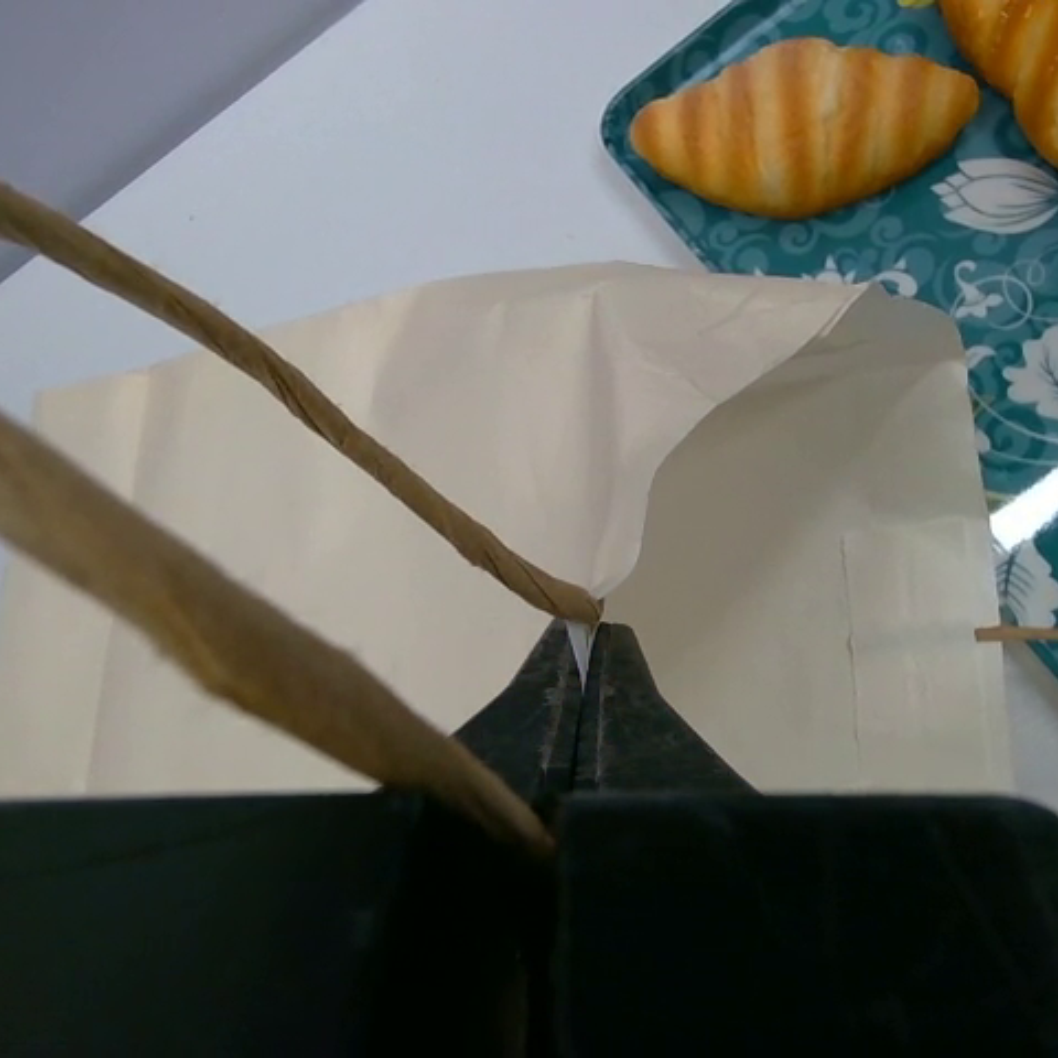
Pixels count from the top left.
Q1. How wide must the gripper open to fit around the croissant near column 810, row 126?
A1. 2.7 inches

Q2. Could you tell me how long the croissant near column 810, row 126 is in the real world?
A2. 4.4 inches

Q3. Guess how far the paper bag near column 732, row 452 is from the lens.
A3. 13.3 inches

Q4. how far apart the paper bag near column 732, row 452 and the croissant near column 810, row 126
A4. 5.2 inches

